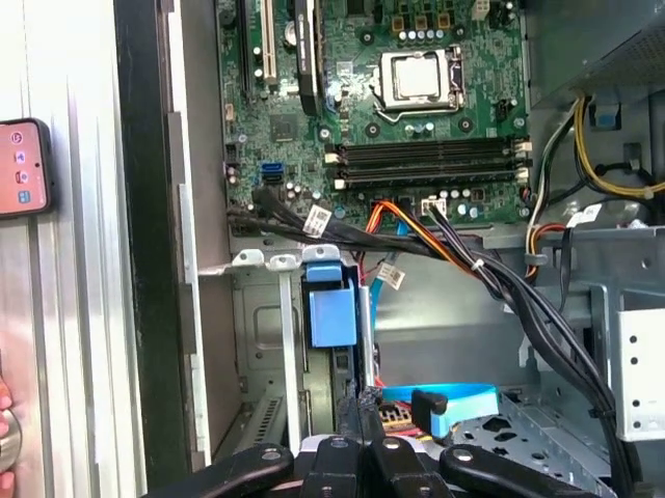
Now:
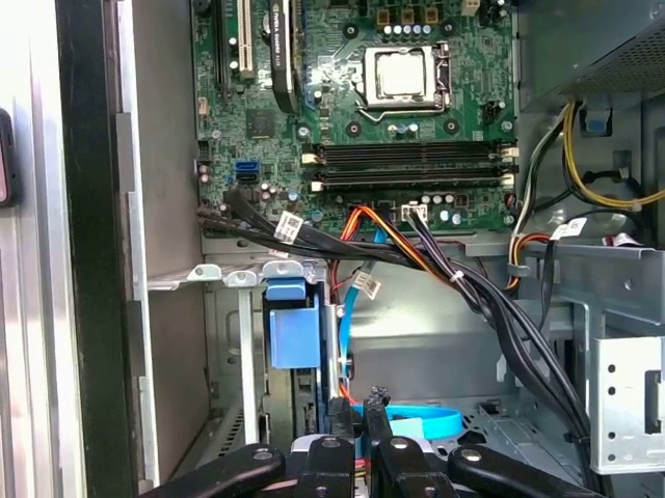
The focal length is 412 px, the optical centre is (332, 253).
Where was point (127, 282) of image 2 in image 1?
[179, 266]
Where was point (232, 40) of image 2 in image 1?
[256, 50]
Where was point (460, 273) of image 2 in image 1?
[481, 261]
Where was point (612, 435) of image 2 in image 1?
[637, 403]
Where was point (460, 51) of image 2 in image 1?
[472, 53]
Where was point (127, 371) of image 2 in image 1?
[180, 348]
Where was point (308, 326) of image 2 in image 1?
[344, 306]
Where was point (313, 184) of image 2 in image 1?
[336, 182]
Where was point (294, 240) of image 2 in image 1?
[322, 233]
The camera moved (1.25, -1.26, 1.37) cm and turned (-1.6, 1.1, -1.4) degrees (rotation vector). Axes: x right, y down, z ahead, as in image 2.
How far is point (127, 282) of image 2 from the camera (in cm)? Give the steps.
Same point in image 1: (179, 266)
Lens distortion: small
Without the rotation = (179, 266) rotated by (1.6, -1.1, 1.4) degrees = (170, 251)
Parallax in x = 170 - 127 = 43 px
Pixels from centre = 170 - 332 = -162 px
Depth = (focal length · move right - pixels from centre · move ahead) / parallax = (412 · 1.25 - (-162) · 1.37) / 43 = (515 - (-221.94)) / 43 = 736.94 / 43 = 17.1 cm
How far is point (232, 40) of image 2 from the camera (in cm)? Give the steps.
Same point in image 1: (256, 50)
Lens distortion: small
Without the rotation = (256, 50) rotated by (1.6, -1.1, 1.4) degrees = (252, 33)
Parallax in x = 252 - 232 = 20 px
Pixels from centre = 252 - 332 = -80 px
Depth = (focal length · move right - pixels from centre · move ahead) / parallax = (412 · 1.25 - (-80) · 1.37) / 20 = (515 - (-109.6)) / 20 = 624.6 / 20 = 31.2 cm
